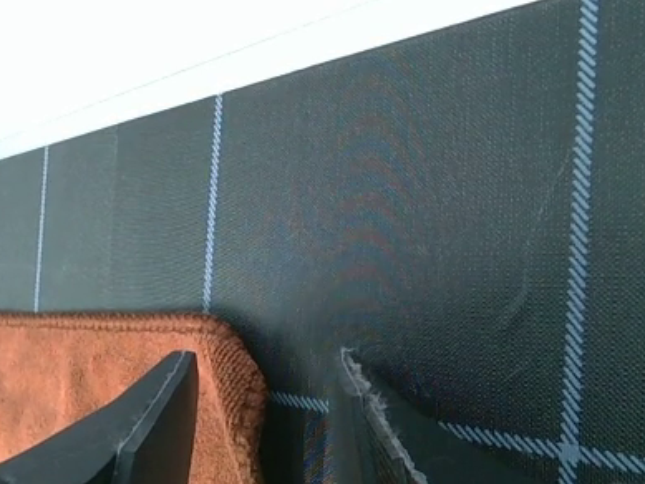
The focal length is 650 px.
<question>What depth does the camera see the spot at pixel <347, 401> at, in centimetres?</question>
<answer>12.3 cm.</answer>
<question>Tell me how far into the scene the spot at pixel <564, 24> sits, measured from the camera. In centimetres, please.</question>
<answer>Approximately 12.7 cm.</answer>
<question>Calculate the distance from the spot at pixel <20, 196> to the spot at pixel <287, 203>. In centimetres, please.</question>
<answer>Close to 16.0 cm.</answer>
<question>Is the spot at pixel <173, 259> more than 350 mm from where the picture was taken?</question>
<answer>No</answer>
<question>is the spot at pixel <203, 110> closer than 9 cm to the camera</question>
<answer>No</answer>
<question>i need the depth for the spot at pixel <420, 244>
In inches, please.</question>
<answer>The spot at pixel <420, 244> sits about 5.6 in away.</answer>
